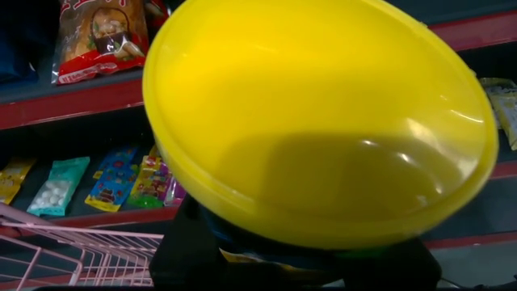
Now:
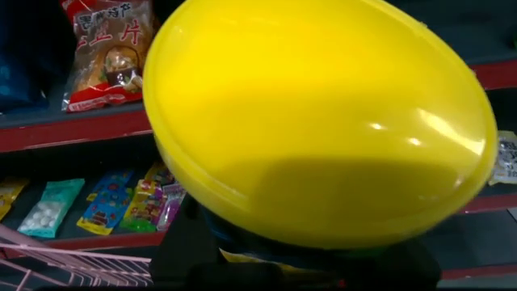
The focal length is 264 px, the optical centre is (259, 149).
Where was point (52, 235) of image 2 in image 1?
[62, 213]
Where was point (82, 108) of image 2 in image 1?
[73, 80]
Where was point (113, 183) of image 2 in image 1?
[118, 161]
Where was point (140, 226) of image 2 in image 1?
[147, 202]
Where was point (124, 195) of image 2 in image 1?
[130, 171]
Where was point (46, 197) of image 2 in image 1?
[53, 176]
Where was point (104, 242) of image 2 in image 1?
[112, 219]
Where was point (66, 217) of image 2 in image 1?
[74, 195]
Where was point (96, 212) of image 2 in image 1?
[103, 189]
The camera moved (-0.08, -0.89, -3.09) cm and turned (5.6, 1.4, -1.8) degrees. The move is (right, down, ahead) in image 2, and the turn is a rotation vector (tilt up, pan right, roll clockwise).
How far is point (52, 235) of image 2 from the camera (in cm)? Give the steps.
Match in image 1: (62, 213)
Lens distortion: small
With the camera's turn undone = (62, 213) rotated by (-5.6, -1.4, 1.8) degrees = (43, 236)
Shift in x = 43 - 52 = -9 px, too small to triangulate
Estimated depth ~ 75.5 cm
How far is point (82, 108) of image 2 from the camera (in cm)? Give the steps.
Match in image 1: (73, 80)
Lens distortion: small
With the camera's turn undone = (73, 80) rotated by (-5.6, -1.4, 1.8) degrees = (69, 100)
Shift in x = 69 - 82 = -13 px
Pixels from centre = 69 - 259 = -190 px
Depth = (focal length * move right - pixels from centre * move ahead) / shift = (264 * (-0.08) - (-190) * (-3.09)) / (-13) = (-21.12 - 587.1) / (-13) = -608.22 / (-13) = 46.8 cm
